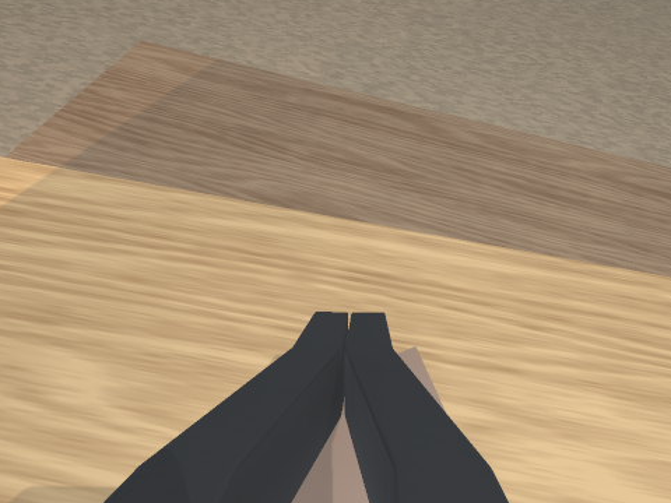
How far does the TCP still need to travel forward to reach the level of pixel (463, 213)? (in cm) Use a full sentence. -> Along the gripper's pointing direction, pixel (463, 213) lies ahead of the fingertips by 8.7 centimeters.
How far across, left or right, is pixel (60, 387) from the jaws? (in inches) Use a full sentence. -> Relative to the jaws, the side-to-side position of pixel (60, 387) is 4.0 inches to the left.
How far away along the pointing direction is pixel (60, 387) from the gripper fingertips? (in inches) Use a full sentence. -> Looking down the gripper's axis, the fingertips are behind pixel (60, 387) by 0.6 inches.
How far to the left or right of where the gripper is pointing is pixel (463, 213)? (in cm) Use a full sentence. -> The lateral shift required before the jaws line up with pixel (463, 213) is 4.9 centimeters to the right.
